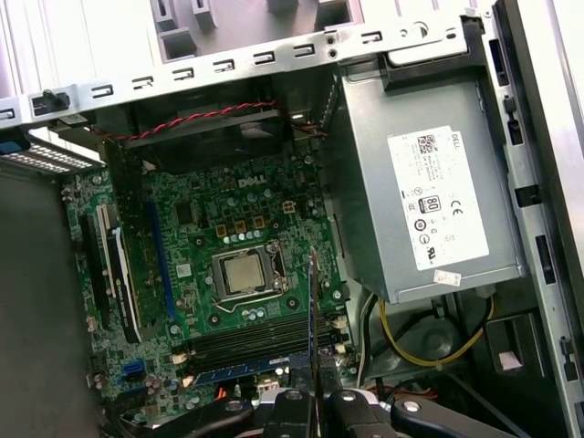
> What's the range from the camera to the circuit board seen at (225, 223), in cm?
34.5 cm
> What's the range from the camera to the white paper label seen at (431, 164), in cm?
20.7 cm
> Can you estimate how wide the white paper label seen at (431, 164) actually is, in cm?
4.1 cm
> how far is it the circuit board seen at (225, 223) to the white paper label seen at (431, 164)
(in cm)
20.1 cm
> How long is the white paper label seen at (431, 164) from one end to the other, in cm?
7.7 cm
